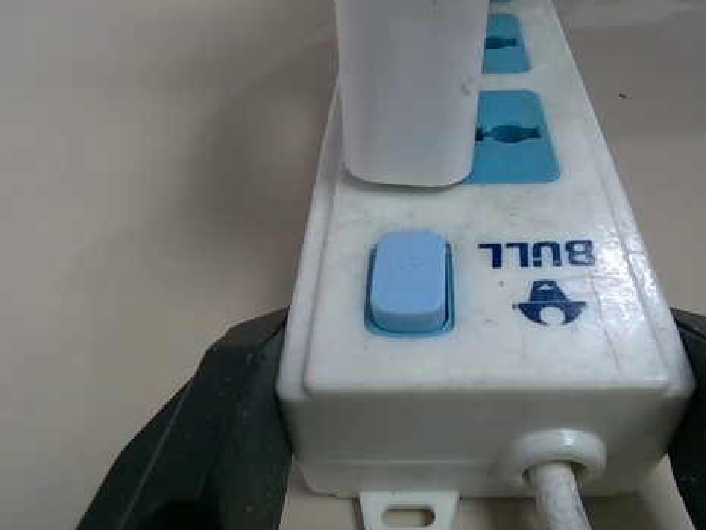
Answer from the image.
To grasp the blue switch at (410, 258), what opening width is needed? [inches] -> 0.5
